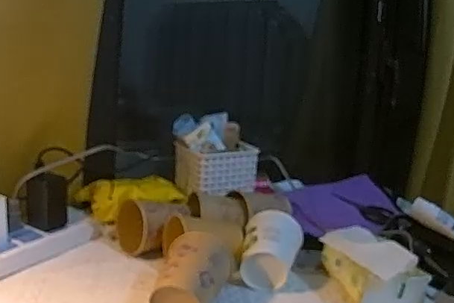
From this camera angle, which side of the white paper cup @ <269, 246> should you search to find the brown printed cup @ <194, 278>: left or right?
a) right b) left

b

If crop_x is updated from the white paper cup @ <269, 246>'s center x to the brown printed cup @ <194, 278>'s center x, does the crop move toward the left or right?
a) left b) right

a

